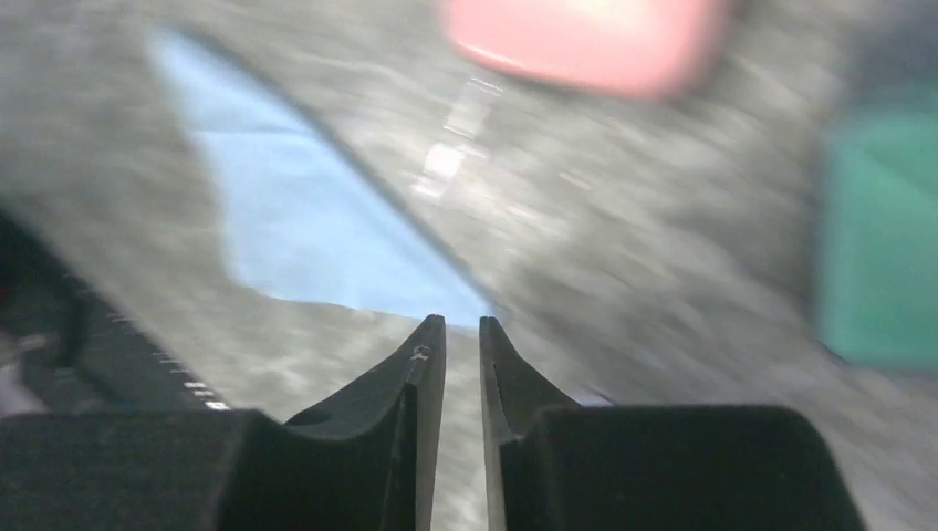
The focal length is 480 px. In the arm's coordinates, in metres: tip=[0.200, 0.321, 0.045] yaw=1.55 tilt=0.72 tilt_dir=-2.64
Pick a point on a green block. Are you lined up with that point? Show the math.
Green block: pixel (877, 254)
Where the gripper would land if it went straight down: (499, 292)
Offset right in the picture ≈ 0.108 m
Offset up in the picture ≈ 0.026 m
Picture right, in the arm's axes = (cos(yaw), sin(yaw)) = (cos(1.55), sin(1.55)) = (0.021, 1.000)
Picture up, in the arm's axes = (-sin(yaw), cos(yaw)) = (-1.000, 0.021)
Move = offset right × picture right + offset up × picture up = 0.108 × (0.021, 1.000) + 0.026 × (-1.000, 0.021) = (-0.024, 0.109) m
New position = tip + move = (0.200, 0.321) + (-0.024, 0.109) = (0.176, 0.430) m
Distance to move = √((-0.024)² + 0.109²) = 0.112 m
Lined up (within 0.02 m)? 0.112 ≥ 0.02, so no
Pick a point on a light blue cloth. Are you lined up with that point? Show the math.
Light blue cloth: pixel (323, 246)
Where the gripper would land if it went straight down: (499, 292)
Offset right in the picture ≈ -0.080 m
Offset up in the picture ≈ 0.011 m
Picture right, in the arm's axes = (cos(yaw), sin(yaw)) = (cos(1.55), sin(1.55)) = (0.021, 1.000)
Picture up, in the arm's axes = (-sin(yaw), cos(yaw)) = (-1.000, 0.021)
Move = offset right × picture right + offset up × picture up = -0.080 × (0.021, 1.000) + 0.011 × (-1.000, 0.021) = (-0.013, -0.080) m
New position = tip + move = (0.200, 0.321) + (-0.013, -0.080) = (0.187, 0.241) m
Distance to move = √((-0.013)² + (-0.080)²) = 0.081 m
Lined up (within 0.02 m)? 0.081 ≥ 0.02, so no
